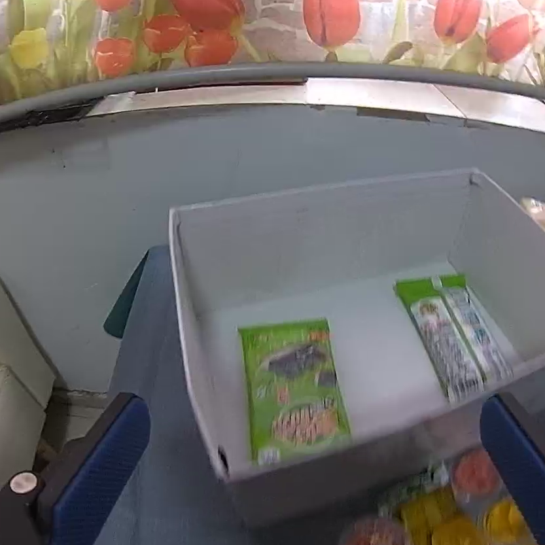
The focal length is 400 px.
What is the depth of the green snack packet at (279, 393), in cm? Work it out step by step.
Real span ≈ 7.0 cm
Edges: (248, 397), (339, 387)
Apparent span = √((339 − 248)² + (397 − 387)²) = 92 px
Depth = focal length × real span / apparent span = 400 × 7.0 / 92 = 30.4 cm
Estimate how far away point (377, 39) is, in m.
0.376
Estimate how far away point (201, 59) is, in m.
0.362
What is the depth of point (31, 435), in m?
0.638
